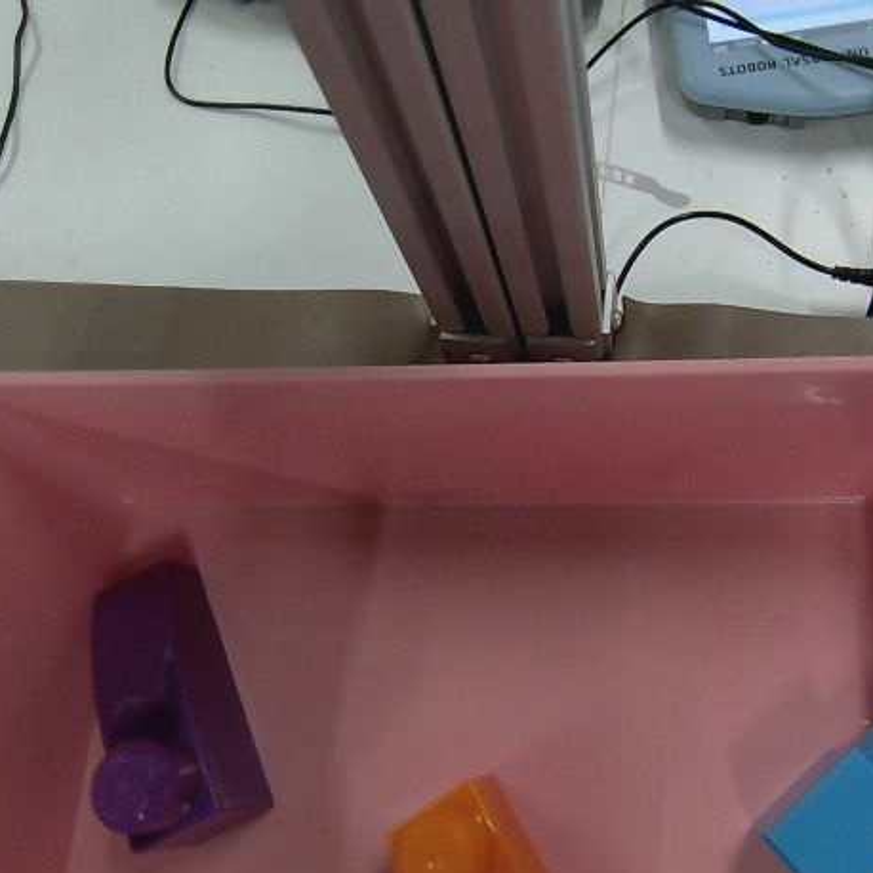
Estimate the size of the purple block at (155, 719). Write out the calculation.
Real span ≈ 9.3 cm
Edges: (114, 588), (195, 842)
Apparent span = sqrt((195 - 114)^2 + (842 - 588)^2) = 267 px
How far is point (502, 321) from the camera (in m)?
0.319
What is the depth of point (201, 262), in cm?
52.0
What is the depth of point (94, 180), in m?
0.548
